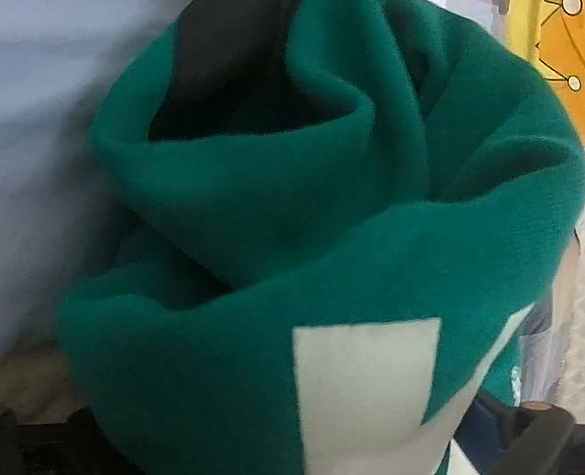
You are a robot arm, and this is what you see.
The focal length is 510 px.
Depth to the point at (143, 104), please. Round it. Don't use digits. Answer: eleven centimetres
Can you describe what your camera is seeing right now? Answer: A piece of fabric is bunched up in loose folds and fills most of my view. A pale, smooth surface lies to the left, and a brightly coloured patterned area shows in the top right corner. Dark parts that look like my gripper's fingers are at the bottom corners.
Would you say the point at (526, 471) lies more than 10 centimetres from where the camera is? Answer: no
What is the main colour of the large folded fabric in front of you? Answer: Dark teal green
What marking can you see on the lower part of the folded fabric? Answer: There is a plain whitish block with straight edges on it.
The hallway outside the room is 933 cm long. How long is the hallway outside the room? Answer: The hallway outside the room is 933 cm long.
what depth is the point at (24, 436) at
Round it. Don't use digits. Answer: nine centimetres
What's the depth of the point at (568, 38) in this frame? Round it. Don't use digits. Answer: seventy-seven centimetres
